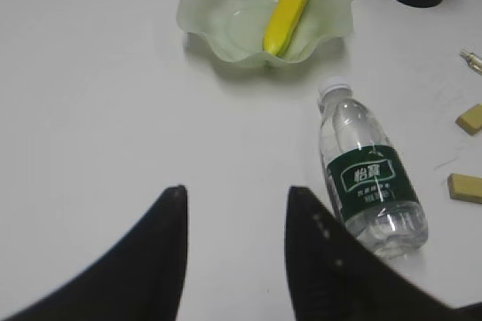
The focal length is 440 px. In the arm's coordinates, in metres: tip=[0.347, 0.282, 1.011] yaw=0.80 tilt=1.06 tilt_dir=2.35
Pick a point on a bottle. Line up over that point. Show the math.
Bottle: pixel (368, 175)
Where the gripper would land: below the picture
Offset right in the picture: about 0.123 m
Offset up in the picture: about 0.136 m
Picture right, in the arm's axes = (cos(yaw), sin(yaw)) = (cos(0.80), sin(0.80)) = (0.697, 0.717)
Picture up, in the arm's axes = (-sin(yaw), cos(yaw)) = (-0.717, 0.697)
Move = offset right * picture right + offset up * picture up = 0.123 * (0.697, 0.717) + 0.136 * (-0.717, 0.697) = (-0.012, 0.183) m
Target = tip + move = (0.347, 0.282) + (-0.012, 0.183) = (0.335, 0.465) m
Distance to move = sqrt((-0.012)^2 + 0.183^2) = 0.183 m
Lined up to begin with (within 0.02 m)? 0.183 >= 0.02, so no
